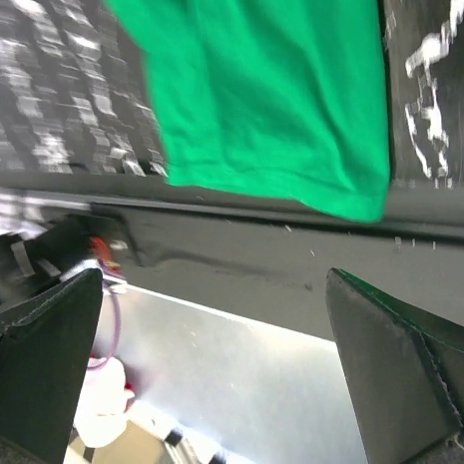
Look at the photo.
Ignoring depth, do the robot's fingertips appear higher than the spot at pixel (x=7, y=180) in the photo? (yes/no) No
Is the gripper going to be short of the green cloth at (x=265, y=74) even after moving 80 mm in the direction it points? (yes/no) Yes
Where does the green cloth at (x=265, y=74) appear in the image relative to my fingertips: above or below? Above
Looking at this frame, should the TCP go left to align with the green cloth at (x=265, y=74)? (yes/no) No
